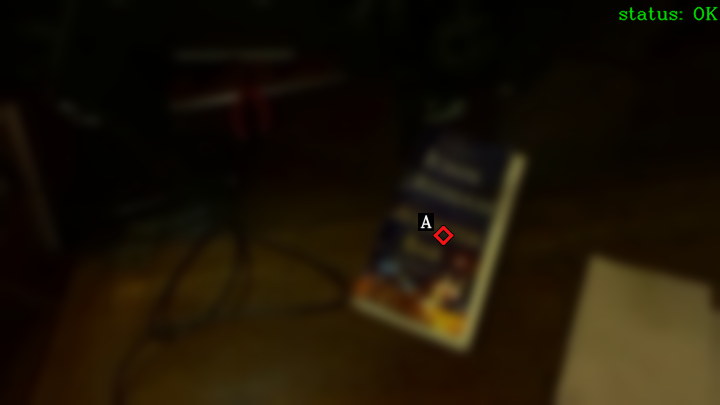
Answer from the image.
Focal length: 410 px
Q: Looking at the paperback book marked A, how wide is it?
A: 9.9cm
